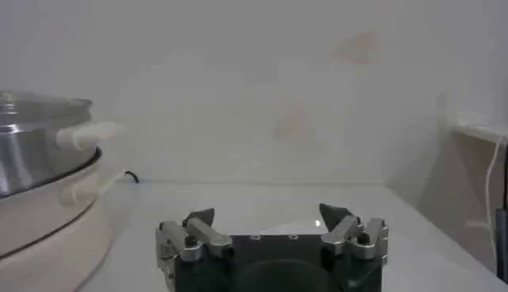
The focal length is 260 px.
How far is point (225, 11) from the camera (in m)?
0.533
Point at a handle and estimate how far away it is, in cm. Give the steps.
Position in the image: (78, 137)
Edges: (56, 142), (124, 127)
Size in the image = sqrt((124 - 56)^2 + (142 - 127)^2) = 70 px
Actual size ≈ 7.8 cm
Distance from the camera = focal length * actual size / size in the image = 260 * 7.8 / 70 = 29.0 cm
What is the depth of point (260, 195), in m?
0.575
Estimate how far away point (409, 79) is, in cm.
57.2
